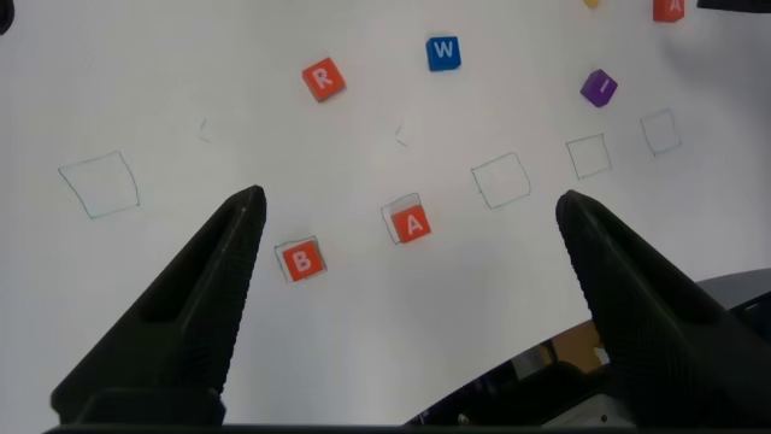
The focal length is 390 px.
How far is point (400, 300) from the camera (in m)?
0.39
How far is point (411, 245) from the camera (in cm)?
39.7
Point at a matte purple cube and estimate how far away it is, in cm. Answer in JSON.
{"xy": [600, 84], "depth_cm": 43.5}
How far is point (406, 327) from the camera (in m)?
0.39
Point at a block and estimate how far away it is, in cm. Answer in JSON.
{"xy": [322, 77], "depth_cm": 36.3}
